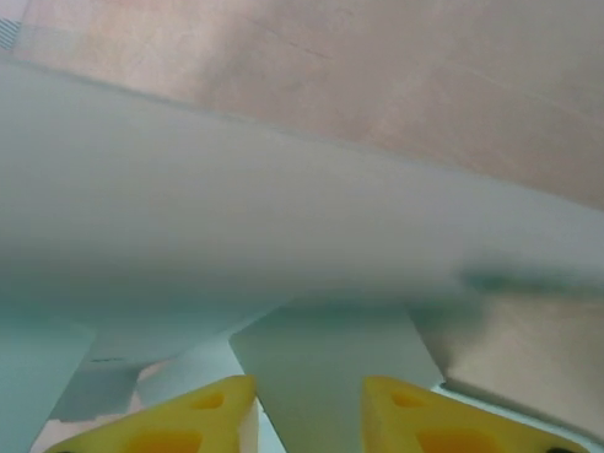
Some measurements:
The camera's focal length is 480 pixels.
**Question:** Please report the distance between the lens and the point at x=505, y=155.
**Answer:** I'd say 10.9 centimeters.

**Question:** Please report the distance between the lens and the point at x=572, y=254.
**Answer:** I'd say 9.9 centimeters.

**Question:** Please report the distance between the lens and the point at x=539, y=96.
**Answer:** I'd say 10.3 centimeters.

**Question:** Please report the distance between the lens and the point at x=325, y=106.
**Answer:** I'd say 15.6 centimeters.

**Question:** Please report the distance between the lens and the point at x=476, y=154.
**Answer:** I'd say 11.5 centimeters.

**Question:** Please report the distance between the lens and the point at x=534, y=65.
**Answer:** I'd say 10.3 centimeters.

